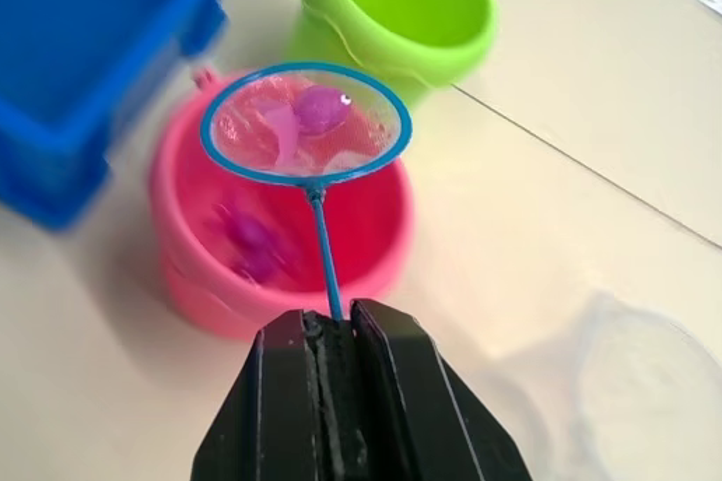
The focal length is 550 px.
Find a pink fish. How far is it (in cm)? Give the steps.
Location: (321, 106)
Edges: (275, 133), (350, 106)
Apparent size = √((350 - 275)² + (133 - 106)²) = 80 px
Real size ≈ 2.9 cm
Depth = focal length × real size / apparent size = 550 × 2.9 / 80 = 19.9 cm
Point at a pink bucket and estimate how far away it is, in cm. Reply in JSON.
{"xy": [242, 305], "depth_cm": 20.6}
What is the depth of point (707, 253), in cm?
44.3
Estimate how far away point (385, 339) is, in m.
0.07
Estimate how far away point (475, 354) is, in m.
0.33
